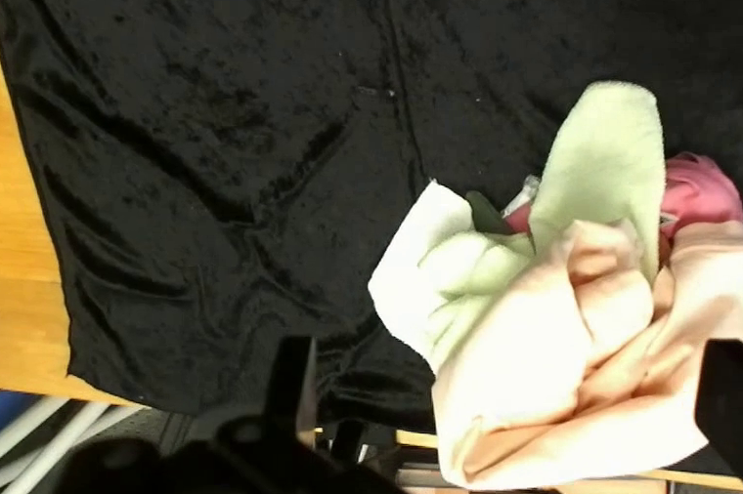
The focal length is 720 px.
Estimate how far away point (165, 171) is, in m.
0.622
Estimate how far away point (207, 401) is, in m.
0.749
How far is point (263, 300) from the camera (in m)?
0.669
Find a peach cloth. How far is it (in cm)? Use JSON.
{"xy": [563, 391], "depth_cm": 45.5}
